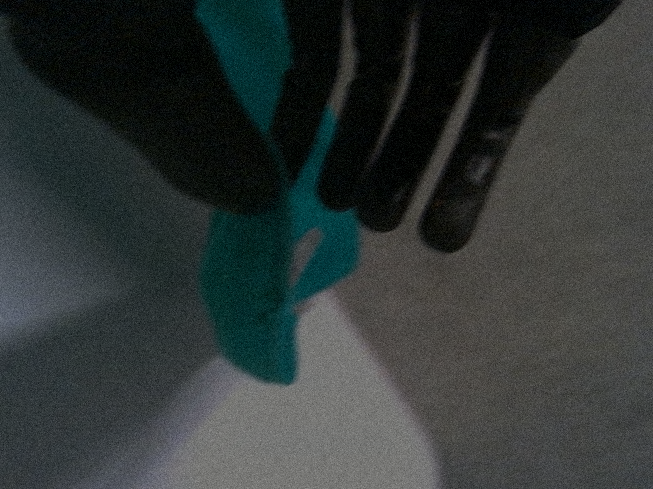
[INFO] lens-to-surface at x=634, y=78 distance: 48.4 cm.
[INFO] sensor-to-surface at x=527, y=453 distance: 58.3 cm.
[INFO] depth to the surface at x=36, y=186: 29.6 cm.
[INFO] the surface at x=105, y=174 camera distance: 35.1 cm.
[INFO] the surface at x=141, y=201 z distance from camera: 36.8 cm.
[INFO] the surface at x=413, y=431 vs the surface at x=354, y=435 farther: The surface at x=413, y=431.
